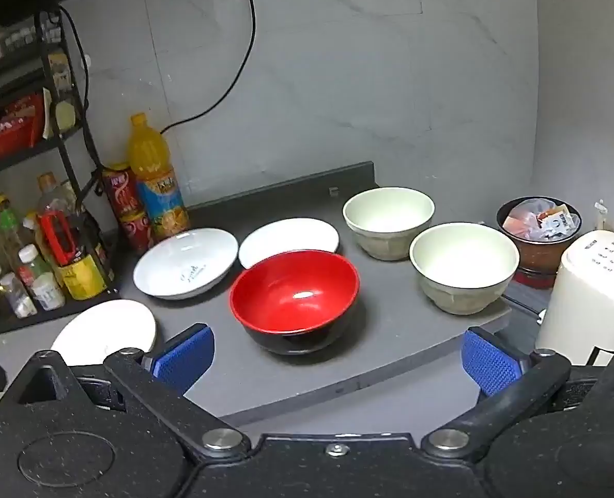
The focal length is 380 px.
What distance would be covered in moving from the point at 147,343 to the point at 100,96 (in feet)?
1.581

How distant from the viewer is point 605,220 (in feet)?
2.139

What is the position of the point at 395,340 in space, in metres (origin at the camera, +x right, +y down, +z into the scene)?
(0.112, 0.119, 0.474)

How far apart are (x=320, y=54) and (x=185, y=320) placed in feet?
1.851

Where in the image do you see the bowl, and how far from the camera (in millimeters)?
(295, 294), 540 millimeters

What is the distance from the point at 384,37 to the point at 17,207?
34.75 inches

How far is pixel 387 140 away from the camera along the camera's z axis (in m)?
0.845

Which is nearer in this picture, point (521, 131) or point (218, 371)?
point (218, 371)

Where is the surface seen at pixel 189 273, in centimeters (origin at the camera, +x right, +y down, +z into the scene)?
(-21.0, 4.5, 66.5)

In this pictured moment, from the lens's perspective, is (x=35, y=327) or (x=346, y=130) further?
(x=346, y=130)

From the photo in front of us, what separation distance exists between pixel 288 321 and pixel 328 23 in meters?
0.576

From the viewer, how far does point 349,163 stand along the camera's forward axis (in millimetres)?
852

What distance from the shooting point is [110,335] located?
0.543 m

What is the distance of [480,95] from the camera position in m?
0.845

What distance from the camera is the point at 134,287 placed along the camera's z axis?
0.663 metres

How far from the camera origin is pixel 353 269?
1.581 ft

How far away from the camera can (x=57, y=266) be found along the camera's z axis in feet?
1.888

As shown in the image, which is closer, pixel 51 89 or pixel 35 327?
pixel 51 89
